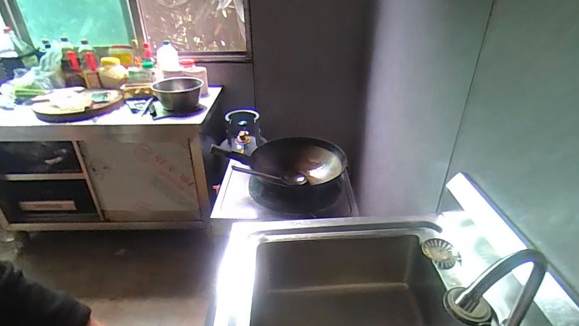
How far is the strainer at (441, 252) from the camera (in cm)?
76.9
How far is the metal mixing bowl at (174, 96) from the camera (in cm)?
147.4
